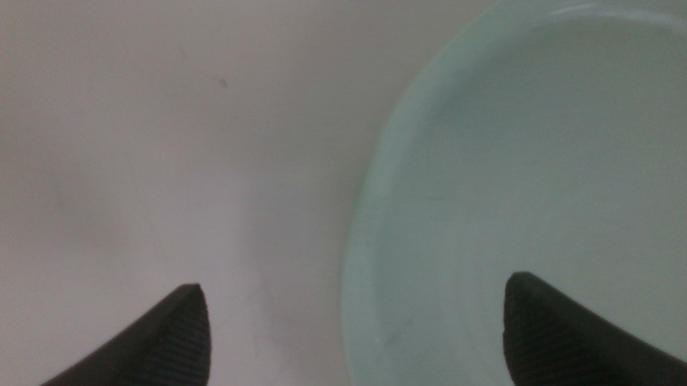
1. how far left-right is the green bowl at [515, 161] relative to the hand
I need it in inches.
right: 2.2 in
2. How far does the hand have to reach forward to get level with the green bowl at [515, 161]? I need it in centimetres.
6.0 cm
